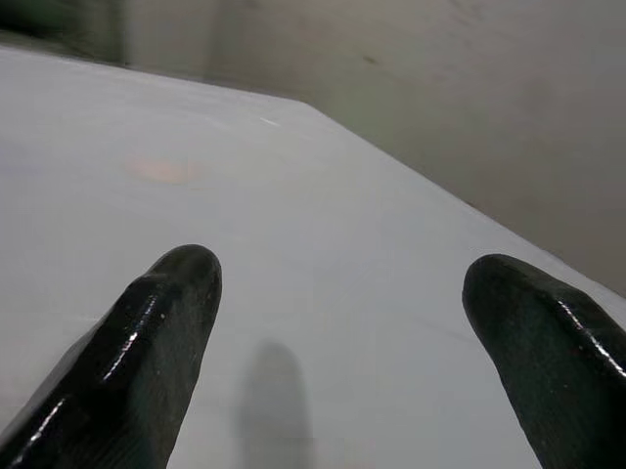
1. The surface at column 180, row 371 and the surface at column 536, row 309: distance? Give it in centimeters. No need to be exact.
About 7 cm
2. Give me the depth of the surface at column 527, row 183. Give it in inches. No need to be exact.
About 33 in
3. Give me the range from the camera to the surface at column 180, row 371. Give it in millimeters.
About 74 mm
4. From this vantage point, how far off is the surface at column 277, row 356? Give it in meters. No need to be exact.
About 0.20 m
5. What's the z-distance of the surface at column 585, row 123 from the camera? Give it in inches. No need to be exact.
About 32 in
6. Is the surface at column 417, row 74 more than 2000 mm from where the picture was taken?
No
